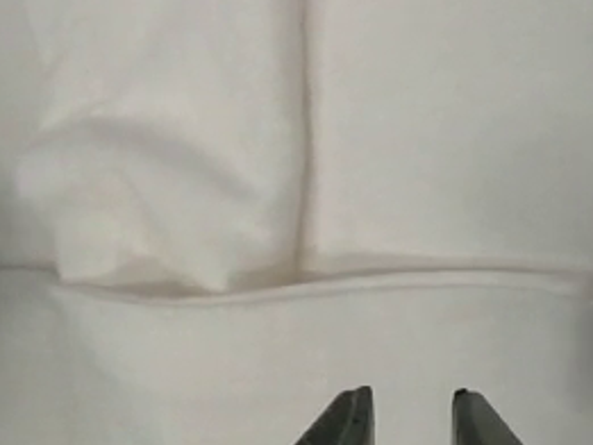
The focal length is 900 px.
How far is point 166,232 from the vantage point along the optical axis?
0.259m

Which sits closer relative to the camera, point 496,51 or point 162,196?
point 496,51

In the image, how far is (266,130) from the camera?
0.739 feet

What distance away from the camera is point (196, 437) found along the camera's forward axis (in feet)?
0.902

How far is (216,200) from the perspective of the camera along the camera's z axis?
242 millimetres

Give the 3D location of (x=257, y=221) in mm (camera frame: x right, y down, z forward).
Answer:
(-9, 0, 234)

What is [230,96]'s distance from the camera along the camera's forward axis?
9.06 inches

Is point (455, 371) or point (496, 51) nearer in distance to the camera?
point (496, 51)

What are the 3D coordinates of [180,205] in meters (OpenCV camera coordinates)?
(-0.031, -0.004, 0.252)

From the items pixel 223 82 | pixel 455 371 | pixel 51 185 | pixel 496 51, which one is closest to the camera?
pixel 496 51

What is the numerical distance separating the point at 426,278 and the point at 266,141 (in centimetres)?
5.3

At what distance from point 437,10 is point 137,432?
0.575ft

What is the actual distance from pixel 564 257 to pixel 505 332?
0.078 ft

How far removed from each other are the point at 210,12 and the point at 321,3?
1.37 inches

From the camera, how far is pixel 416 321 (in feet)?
0.686

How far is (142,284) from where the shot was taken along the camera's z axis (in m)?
0.272

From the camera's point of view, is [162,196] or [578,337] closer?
[578,337]

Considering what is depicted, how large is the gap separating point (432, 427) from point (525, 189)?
67 millimetres

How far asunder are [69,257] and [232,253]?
0.073m

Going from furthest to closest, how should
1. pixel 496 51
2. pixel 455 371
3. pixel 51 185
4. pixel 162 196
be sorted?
1. pixel 51 185
2. pixel 162 196
3. pixel 455 371
4. pixel 496 51

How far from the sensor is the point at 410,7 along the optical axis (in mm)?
191

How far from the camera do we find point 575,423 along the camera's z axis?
0.187 metres

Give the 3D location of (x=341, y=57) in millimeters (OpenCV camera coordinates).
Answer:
(11, -37, 205)
